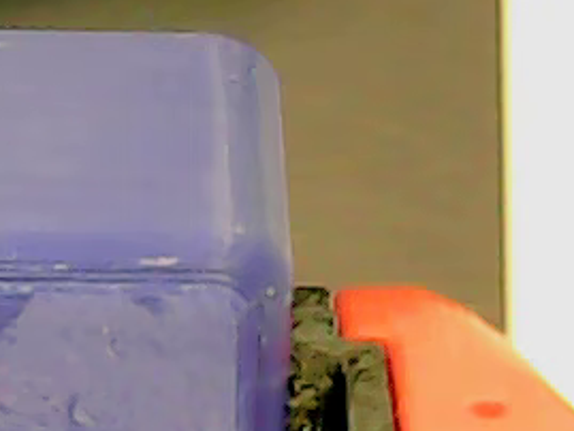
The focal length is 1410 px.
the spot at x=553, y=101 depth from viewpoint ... 6.9 cm
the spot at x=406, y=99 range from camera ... 6.9 cm
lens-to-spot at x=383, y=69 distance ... 6.8 cm
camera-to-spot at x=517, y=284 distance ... 7.2 cm
